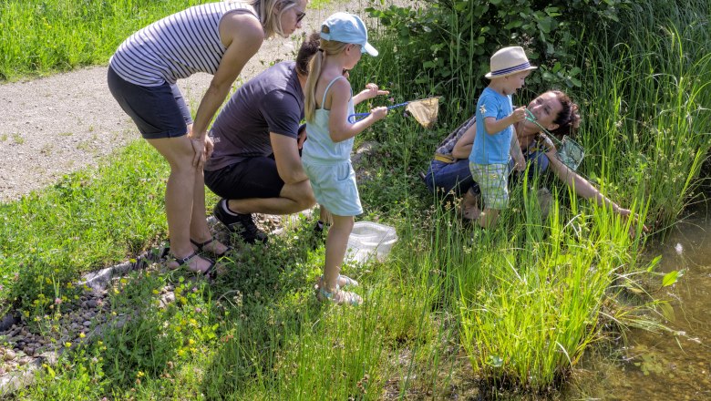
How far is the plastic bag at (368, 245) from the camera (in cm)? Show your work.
Edges: (348, 240), (397, 240)
Physical size ≈ 30.6 cm
Size in pixels = 397 - 348 = 49 px
Focal length ≈ 770 px
Depth = focal length · physical size / size in pixels = 770 · 30.6 / 49 = 480.9 cm
